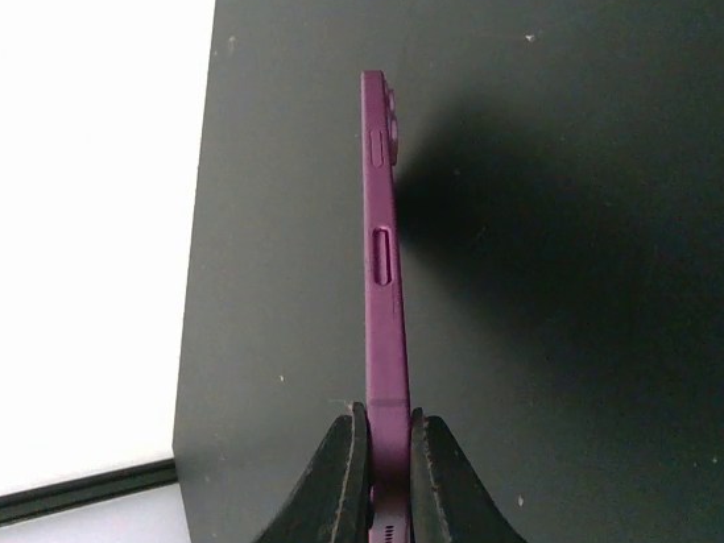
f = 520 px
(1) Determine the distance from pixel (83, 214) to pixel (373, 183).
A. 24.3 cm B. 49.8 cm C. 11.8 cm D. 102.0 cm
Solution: B. 49.8 cm
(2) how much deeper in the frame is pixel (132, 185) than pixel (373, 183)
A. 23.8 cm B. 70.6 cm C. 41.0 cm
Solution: C. 41.0 cm
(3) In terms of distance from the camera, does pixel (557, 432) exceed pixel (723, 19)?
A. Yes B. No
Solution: A. Yes
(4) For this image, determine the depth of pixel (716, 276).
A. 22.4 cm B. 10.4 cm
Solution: B. 10.4 cm
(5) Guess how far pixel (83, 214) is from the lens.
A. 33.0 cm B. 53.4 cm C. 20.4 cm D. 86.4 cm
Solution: B. 53.4 cm
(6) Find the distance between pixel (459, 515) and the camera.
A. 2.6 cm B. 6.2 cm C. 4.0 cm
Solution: B. 6.2 cm
